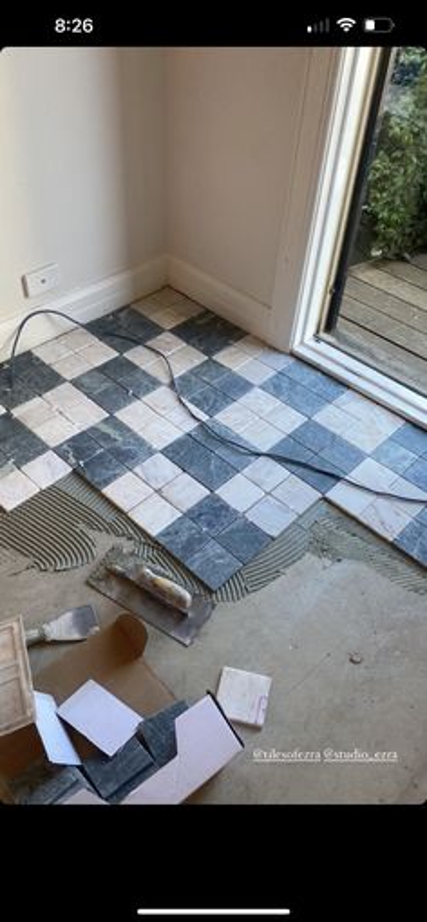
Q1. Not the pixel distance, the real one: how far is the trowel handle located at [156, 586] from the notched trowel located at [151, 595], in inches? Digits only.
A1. 1.3

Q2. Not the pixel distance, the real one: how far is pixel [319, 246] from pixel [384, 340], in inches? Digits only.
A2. 19.1

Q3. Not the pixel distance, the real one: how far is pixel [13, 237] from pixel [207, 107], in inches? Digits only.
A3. 25.9

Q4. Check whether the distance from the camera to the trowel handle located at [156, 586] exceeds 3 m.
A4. no

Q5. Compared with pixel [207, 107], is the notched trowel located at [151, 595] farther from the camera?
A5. no

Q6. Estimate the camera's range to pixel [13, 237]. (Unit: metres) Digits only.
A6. 2.704

